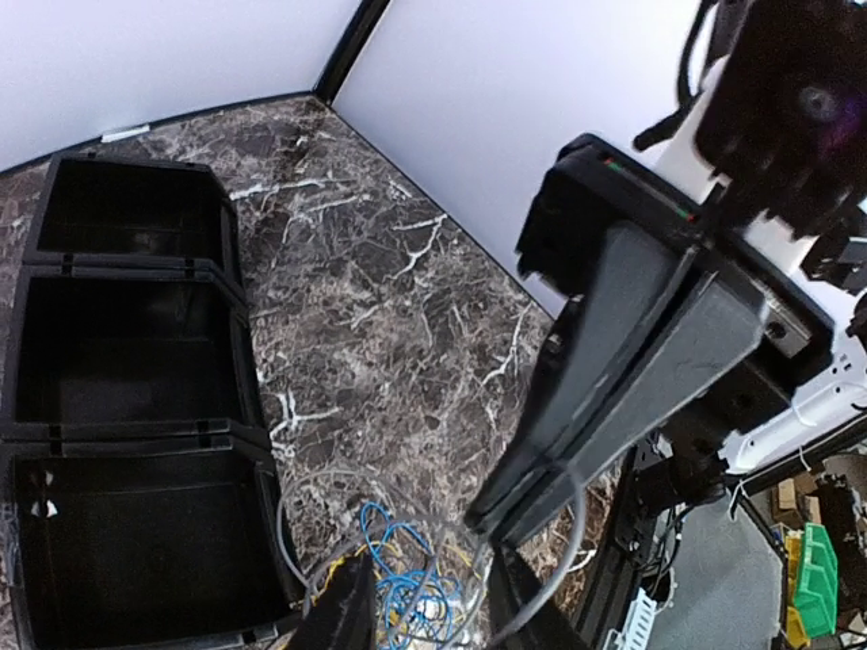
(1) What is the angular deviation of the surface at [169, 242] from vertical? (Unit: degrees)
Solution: 89
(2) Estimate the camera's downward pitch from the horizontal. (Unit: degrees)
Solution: 42
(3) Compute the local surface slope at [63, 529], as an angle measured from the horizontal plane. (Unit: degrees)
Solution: 3
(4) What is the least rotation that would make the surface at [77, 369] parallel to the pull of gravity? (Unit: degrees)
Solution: 88
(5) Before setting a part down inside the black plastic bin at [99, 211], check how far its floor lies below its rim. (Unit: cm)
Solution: 7.7
